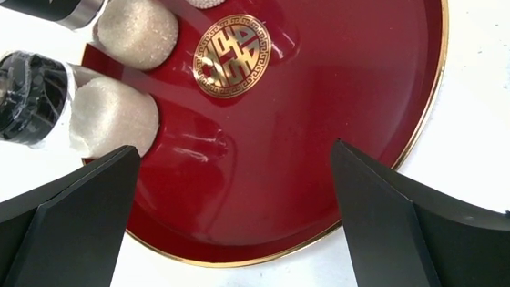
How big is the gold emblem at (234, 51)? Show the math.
Actual span ≈ 7.0 cm
Opposite edges: (212, 96), (252, 16)
Apparent span = sqrt((252 - 212)^2 + (96 - 16)^2) = 89 px
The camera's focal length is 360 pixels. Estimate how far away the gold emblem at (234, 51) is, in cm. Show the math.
Distance from the camera = focal length * actual span / apparent span = 360 * 7.0 / 89 = 28.3 cm
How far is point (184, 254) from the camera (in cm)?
23.4
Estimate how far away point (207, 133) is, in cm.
27.4
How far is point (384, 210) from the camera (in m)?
0.09
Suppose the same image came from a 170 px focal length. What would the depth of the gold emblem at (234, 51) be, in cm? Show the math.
Distance from the camera = focal length * actual span / apparent span = 170 * 7.0 / 89 = 13.4 cm
